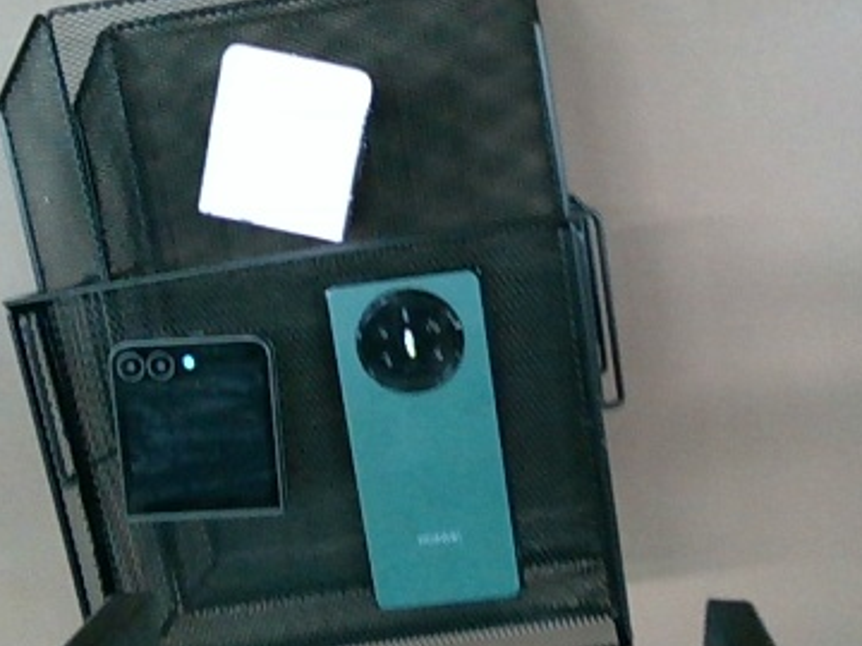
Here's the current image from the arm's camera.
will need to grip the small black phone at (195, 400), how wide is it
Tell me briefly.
7.1 cm

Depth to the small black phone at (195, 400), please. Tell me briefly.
Roughly 41.2 cm.

